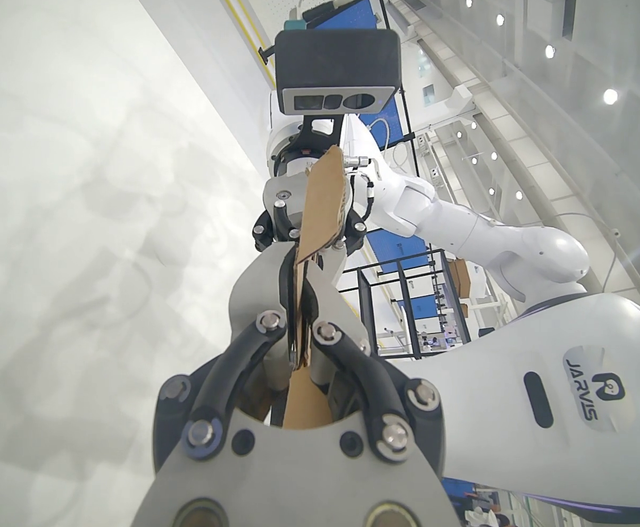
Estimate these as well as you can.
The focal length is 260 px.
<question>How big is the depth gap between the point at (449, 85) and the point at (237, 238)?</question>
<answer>4.84 m.</answer>
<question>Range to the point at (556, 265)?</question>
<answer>0.44 m.</answer>
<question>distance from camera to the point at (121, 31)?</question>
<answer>0.29 m.</answer>
